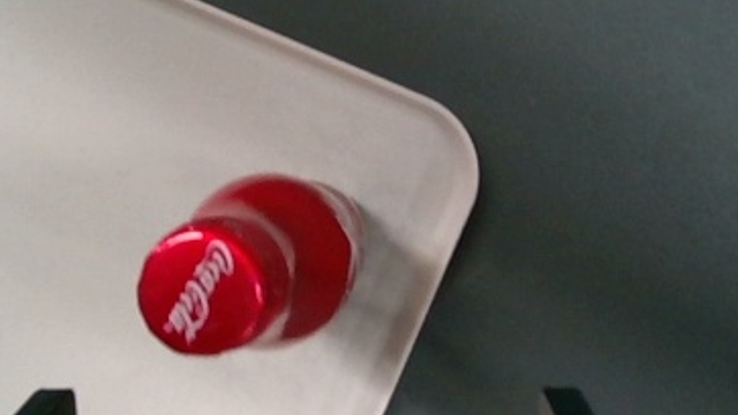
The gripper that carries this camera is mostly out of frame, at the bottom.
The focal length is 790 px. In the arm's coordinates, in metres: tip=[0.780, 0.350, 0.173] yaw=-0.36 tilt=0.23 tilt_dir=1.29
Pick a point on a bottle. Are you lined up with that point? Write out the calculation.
Bottle: pixel (261, 267)
Spot straight below the gripper: (329, 326)
Gap right in the picture: about -0.013 m
Gap up in the picture: about 0.024 m
Picture right, in the arm's axes = (cos(yaw), sin(yaw)) = (cos(-0.36), sin(-0.36)) = (0.936, -0.352)
Picture up, in the arm's axes = (-sin(yaw), cos(yaw)) = (0.352, 0.936)
Move = gap right * picture right + gap up * picture up = -0.013 * (0.936, -0.352) + 0.024 * (0.352, 0.936) = (-0.004, 0.027) m
Target = tip + move = (0.780, 0.350) + (-0.004, 0.027) = (0.776, 0.377) m
Distance to move = sqrt((-0.004)^2 + 0.027^2) = 0.027 m
Lined up (within 0.02 m)? 0.027 >= 0.02, so no
